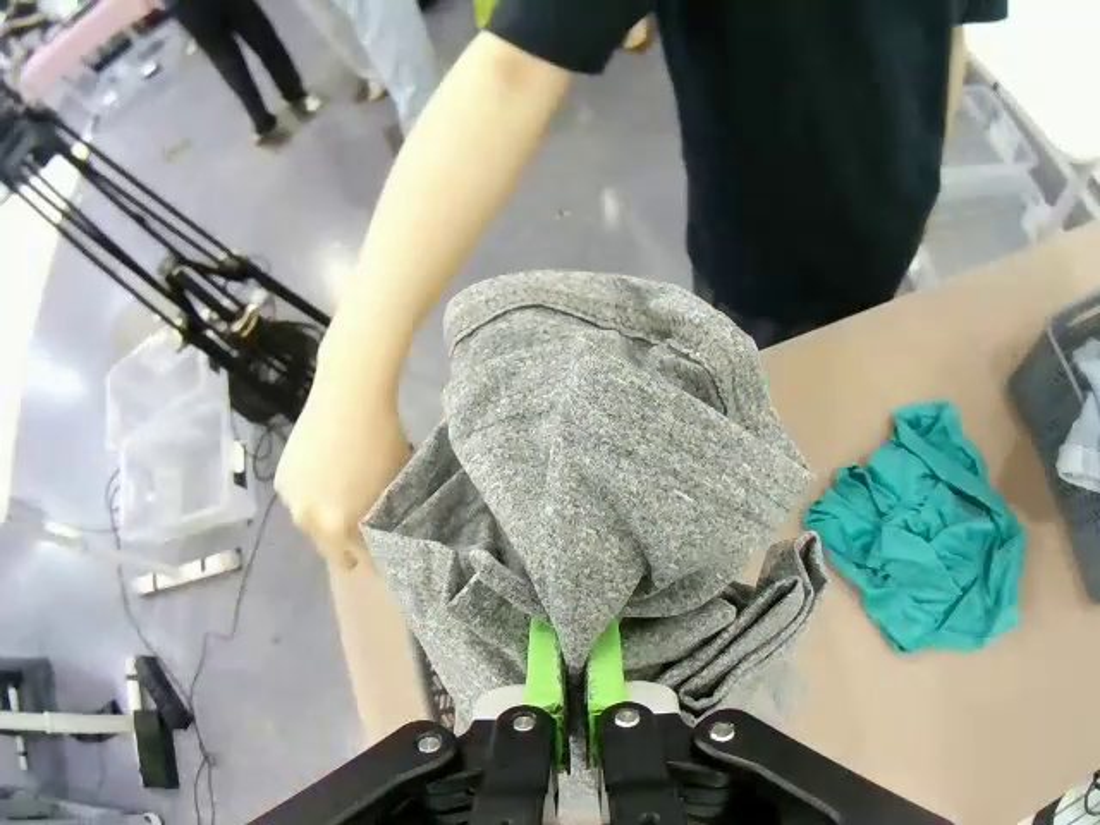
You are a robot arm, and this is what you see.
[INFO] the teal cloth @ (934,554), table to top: 7 cm
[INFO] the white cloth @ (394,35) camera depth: 151 cm
